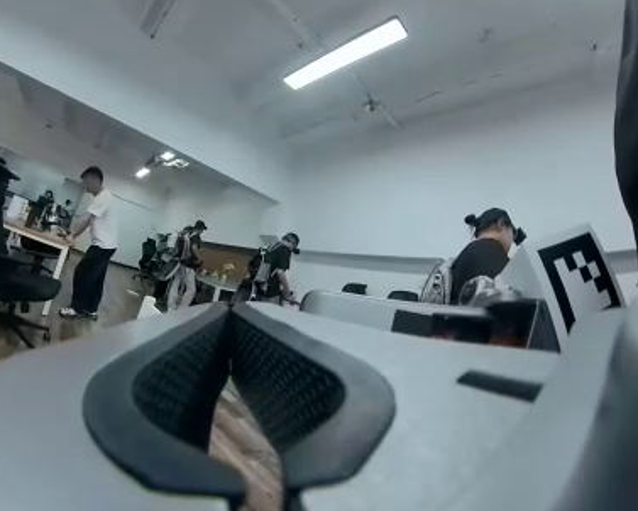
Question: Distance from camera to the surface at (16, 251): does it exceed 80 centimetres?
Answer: Yes

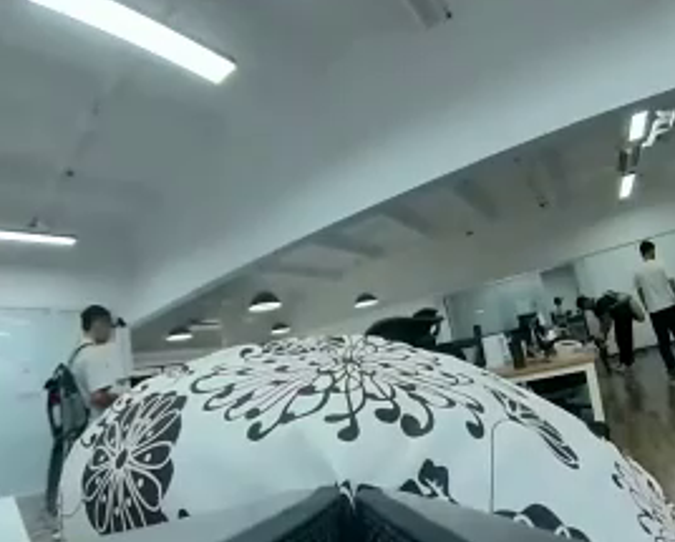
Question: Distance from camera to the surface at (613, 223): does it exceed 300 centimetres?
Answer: Yes

